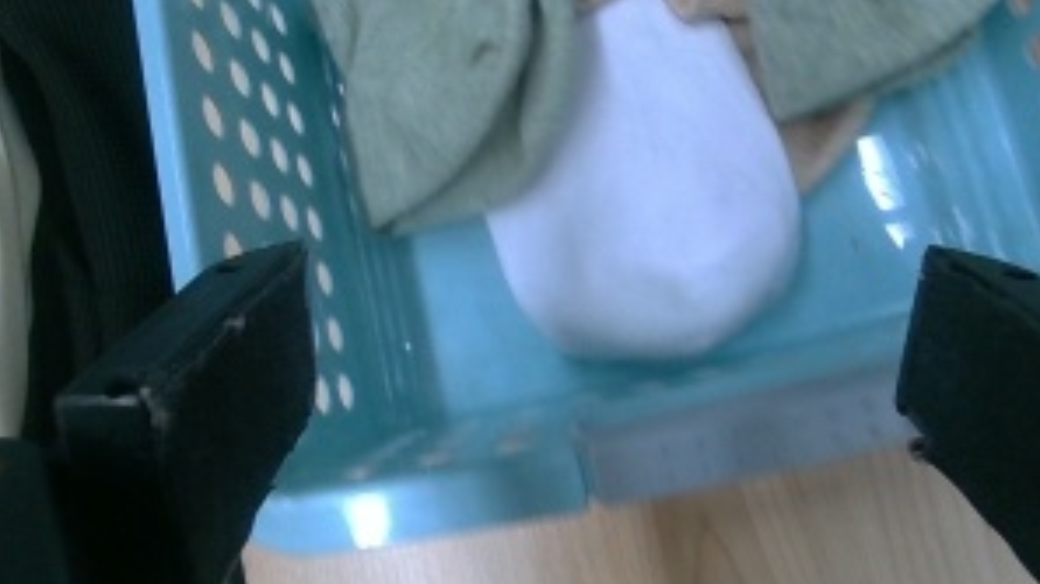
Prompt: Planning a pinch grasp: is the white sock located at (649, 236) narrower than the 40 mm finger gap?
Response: No

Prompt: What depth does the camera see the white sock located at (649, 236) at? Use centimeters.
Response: 19.3 cm

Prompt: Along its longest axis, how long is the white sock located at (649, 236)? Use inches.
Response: 3.6 in

